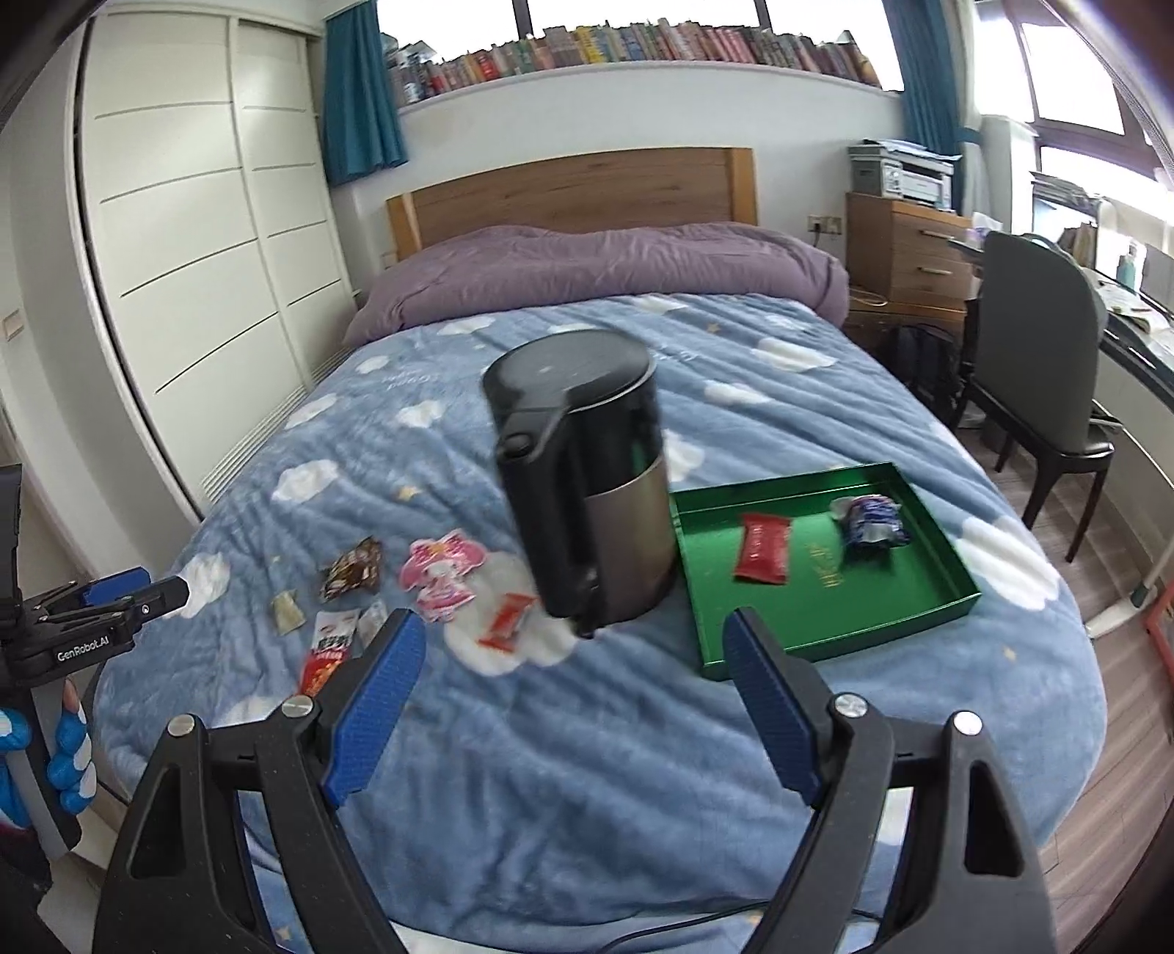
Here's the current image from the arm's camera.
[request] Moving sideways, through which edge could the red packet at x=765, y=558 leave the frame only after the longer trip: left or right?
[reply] left
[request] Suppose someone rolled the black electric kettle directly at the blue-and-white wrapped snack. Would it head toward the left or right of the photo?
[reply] right
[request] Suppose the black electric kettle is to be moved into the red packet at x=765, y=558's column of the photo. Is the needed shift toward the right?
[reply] yes
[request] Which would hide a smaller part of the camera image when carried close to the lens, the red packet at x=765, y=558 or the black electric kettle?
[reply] the red packet
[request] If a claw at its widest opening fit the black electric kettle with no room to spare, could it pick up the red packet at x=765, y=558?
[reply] yes
